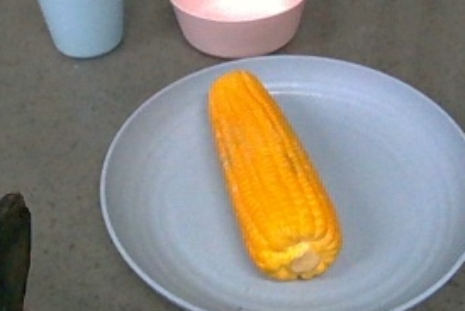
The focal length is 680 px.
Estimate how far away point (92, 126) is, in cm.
48.7
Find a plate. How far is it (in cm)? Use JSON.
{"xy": [399, 169], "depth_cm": 43.8}
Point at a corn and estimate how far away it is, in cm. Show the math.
Position in the image: (282, 206)
Opposite edges: (228, 189), (311, 161)
Apparent size = √((311 - 228)² + (189 - 161)²) = 88 px
Physical size ≈ 5.0 cm
Distance from the camera = focal length · physical size / apparent size = 680 · 5.0 / 88 = 38.6 cm
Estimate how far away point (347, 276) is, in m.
0.367
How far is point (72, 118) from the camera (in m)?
0.497
